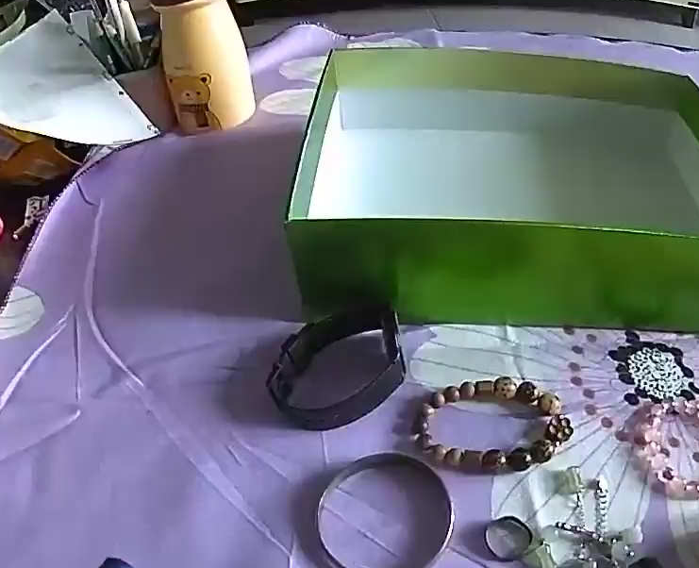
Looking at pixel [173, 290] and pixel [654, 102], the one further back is pixel [654, 102].
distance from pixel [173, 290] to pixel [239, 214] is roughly seventy-five millimetres
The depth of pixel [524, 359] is two hundred ninety millimetres.
